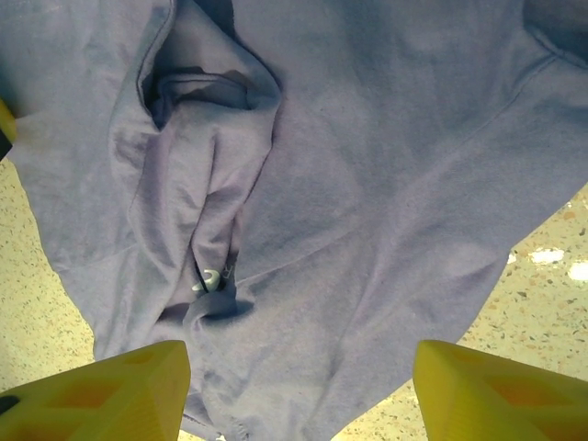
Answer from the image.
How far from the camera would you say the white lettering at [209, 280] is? Looks like 0.220 m.
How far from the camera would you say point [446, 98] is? Looks like 0.159 m.
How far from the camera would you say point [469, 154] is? Looks like 0.164 m.
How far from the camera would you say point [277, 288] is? Looks like 0.204 m.
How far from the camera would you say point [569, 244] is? Looks like 0.164 m.
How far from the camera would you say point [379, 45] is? Looks like 0.159 m.
